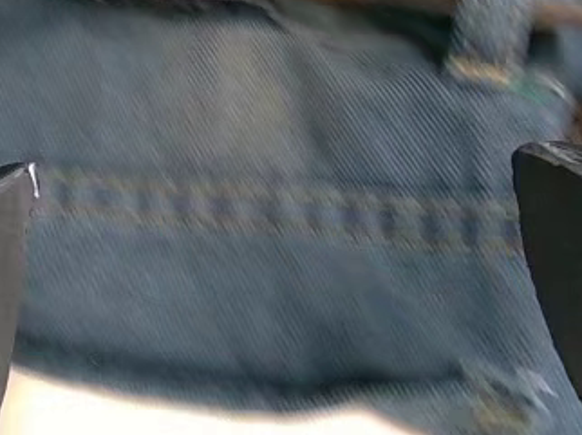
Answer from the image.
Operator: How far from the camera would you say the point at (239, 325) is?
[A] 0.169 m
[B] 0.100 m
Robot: [A] 0.169 m
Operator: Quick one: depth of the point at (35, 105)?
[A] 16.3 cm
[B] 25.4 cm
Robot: [A] 16.3 cm
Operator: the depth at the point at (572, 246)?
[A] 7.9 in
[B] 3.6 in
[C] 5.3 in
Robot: [B] 3.6 in
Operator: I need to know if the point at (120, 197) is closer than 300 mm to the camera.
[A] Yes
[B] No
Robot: [A] Yes
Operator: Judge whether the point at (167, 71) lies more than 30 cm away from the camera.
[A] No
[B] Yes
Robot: [A] No
